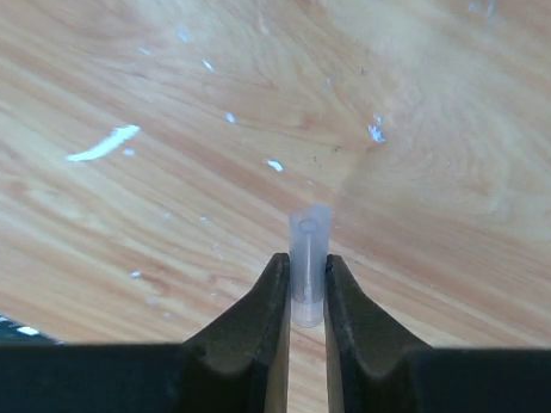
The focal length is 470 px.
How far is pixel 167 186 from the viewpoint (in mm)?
201

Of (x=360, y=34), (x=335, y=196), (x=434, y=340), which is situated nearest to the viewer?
(x=360, y=34)

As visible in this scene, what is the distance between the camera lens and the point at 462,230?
0.19m

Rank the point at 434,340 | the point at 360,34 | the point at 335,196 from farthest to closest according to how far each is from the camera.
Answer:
the point at 434,340 > the point at 335,196 > the point at 360,34

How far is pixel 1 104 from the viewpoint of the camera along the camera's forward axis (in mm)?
195

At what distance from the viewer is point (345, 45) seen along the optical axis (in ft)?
0.56

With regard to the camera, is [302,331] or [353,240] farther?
[302,331]

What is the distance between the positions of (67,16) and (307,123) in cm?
9.8

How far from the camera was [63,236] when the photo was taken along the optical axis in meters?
0.22

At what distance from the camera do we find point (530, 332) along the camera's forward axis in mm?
210

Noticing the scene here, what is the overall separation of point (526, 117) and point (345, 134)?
7.1 centimetres

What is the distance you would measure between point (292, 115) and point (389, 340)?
0.393 feet

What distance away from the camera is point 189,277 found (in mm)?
218

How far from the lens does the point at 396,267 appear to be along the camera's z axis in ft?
0.67

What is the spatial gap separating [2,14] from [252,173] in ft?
0.36

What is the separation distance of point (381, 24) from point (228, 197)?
0.09 m

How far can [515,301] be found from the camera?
0.20 metres

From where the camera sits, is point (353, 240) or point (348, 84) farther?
point (353, 240)

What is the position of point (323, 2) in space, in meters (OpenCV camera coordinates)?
(0.018, -0.073, 0.165)

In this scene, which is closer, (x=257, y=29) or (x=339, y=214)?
(x=257, y=29)

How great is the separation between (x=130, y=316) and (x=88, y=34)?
0.425ft

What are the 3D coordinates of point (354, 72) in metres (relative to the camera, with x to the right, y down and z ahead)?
(0.030, -0.051, 0.173)

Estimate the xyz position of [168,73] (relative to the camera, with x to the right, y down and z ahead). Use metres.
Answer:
(-0.041, -0.051, 0.182)
